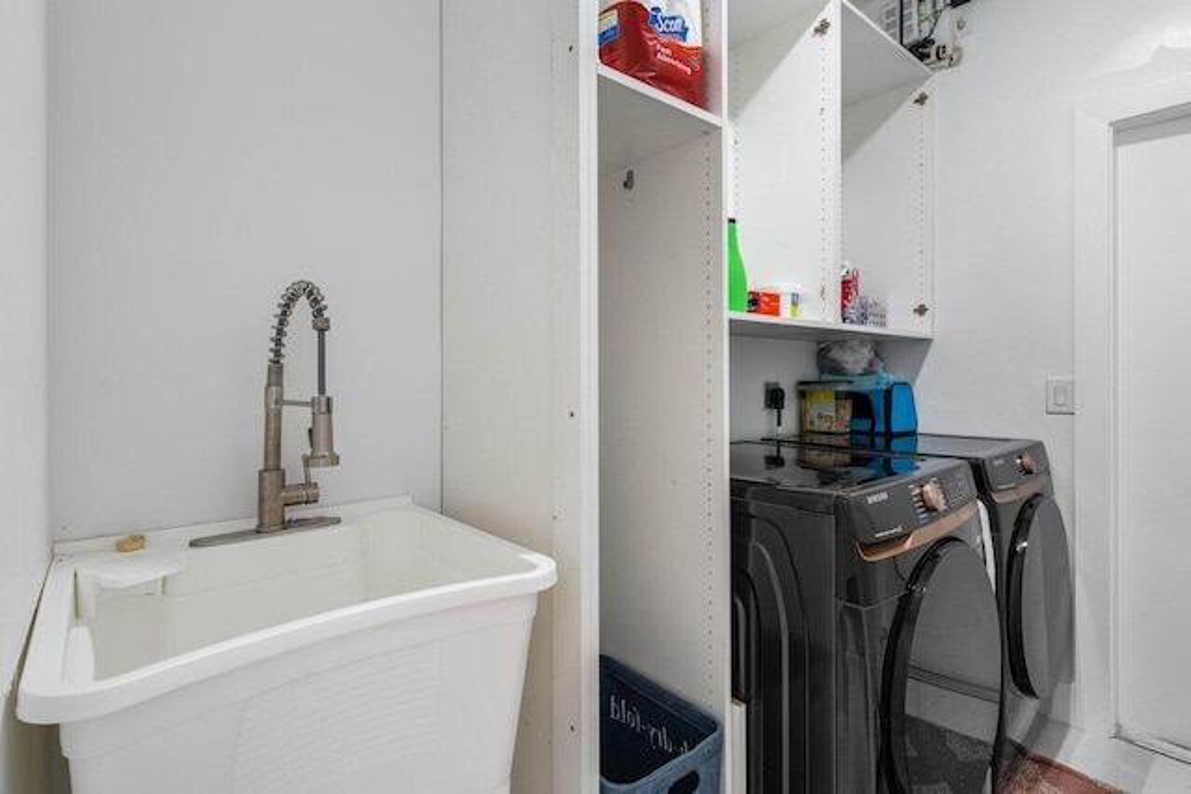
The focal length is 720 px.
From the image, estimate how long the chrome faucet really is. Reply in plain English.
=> 48 centimetres or so.
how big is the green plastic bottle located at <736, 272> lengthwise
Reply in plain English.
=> Roughly 24 centimetres.
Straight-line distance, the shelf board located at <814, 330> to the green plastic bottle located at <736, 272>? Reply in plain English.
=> ~39 centimetres
